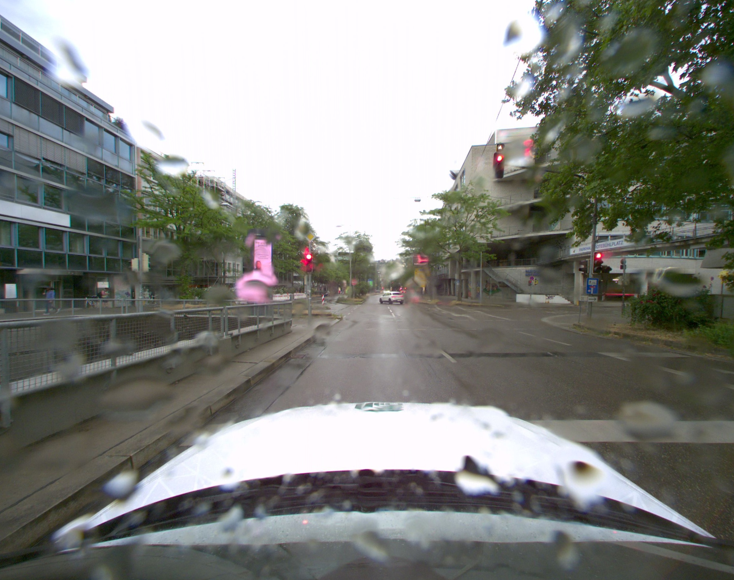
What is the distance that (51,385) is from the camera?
1038cm

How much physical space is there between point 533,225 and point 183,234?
42.2 m

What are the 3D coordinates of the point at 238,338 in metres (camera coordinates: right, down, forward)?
(-2.91, 1.10, 6.72)

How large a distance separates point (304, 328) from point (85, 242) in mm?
24540

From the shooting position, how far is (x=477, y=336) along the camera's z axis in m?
9.99

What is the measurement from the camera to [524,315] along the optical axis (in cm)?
1891

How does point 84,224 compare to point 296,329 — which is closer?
point 296,329

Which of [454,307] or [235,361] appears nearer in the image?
[235,361]

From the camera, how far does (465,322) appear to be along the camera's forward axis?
15.0 metres

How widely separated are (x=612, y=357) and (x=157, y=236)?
1542 inches

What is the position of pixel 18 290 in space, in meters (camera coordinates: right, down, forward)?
(-23.01, 0.03, 19.98)

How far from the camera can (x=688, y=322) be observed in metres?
10.2

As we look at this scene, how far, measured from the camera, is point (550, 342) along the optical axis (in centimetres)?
875

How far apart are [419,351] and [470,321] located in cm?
869

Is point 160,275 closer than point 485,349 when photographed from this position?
No

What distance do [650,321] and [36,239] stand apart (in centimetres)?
4136

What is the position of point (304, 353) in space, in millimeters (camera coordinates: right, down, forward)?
(-1604, 1621, 7614)

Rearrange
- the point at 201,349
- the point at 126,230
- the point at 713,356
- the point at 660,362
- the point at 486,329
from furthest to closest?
the point at 126,230 → the point at 486,329 → the point at 713,356 → the point at 660,362 → the point at 201,349

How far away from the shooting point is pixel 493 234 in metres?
41.5

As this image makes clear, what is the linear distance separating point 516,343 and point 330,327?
291 inches

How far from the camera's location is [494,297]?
42665 mm

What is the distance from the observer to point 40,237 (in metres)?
25.8

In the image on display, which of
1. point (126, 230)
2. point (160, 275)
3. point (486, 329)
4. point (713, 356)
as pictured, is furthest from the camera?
point (160, 275)
